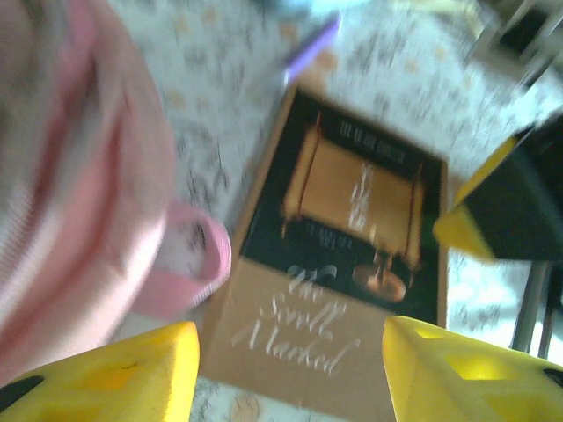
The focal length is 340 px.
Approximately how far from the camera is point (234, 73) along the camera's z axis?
0.258 meters

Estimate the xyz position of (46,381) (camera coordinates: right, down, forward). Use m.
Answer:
(-0.045, 0.032, 0.064)

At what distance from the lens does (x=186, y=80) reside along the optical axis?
23.9 centimetres

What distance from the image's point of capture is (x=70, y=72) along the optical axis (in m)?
0.140

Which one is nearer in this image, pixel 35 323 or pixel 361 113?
pixel 35 323

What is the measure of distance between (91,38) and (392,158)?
0.208 m

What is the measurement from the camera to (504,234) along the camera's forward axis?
170mm

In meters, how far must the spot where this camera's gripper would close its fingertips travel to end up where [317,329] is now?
0.104

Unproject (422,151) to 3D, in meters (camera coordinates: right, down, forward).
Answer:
(0.114, -0.049, 0.281)

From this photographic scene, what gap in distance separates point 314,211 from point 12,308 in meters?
0.158

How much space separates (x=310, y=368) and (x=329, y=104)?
0.616 feet

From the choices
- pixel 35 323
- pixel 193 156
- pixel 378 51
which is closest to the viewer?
pixel 35 323

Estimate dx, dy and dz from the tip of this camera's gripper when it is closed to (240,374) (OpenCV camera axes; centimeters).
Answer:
(-2.4, 4.7, 7.6)

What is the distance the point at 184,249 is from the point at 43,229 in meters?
0.083

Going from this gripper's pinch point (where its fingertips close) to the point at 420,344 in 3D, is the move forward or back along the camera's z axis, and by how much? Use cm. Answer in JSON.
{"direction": "back", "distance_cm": 2.0}

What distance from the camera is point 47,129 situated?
0.128m

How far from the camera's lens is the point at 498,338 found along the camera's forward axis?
0.258 m

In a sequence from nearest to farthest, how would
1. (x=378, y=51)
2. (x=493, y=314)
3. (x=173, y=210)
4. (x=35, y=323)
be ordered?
(x=35, y=323)
(x=173, y=210)
(x=493, y=314)
(x=378, y=51)

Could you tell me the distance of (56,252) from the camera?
121 millimetres

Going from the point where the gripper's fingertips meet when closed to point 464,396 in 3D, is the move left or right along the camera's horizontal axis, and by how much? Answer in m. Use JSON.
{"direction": "right", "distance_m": 0.028}

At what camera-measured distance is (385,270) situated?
22.2 centimetres

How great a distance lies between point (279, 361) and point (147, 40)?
22.8 cm

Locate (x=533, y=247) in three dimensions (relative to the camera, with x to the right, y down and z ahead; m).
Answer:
(0.120, 0.017, 0.164)

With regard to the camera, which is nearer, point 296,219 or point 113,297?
point 113,297

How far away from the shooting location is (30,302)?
0.117 meters

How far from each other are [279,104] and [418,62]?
0.184 metres

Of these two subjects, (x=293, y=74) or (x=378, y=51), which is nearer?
(x=293, y=74)
